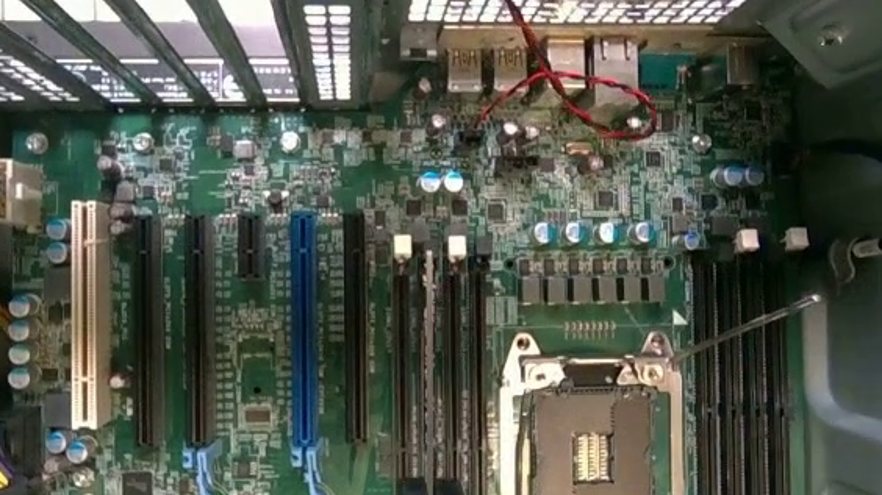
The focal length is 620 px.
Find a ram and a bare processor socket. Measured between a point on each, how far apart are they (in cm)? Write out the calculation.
Ram: pixel (430, 353), depth ≈ 24.4 cm
Bare processor socket: pixel (593, 445), depth ≈ 25.0 cm
Difference in the image plane ≈ 7.7 cm
Depth difference = 25.0 − 24.4 = 0.6 cm
Distance = √(difference in the image plane² + depth difference²) = √(7.7² + 0.6²) = 7.7 cm
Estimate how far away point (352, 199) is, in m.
0.25
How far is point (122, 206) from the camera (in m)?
0.24
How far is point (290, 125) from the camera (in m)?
0.25
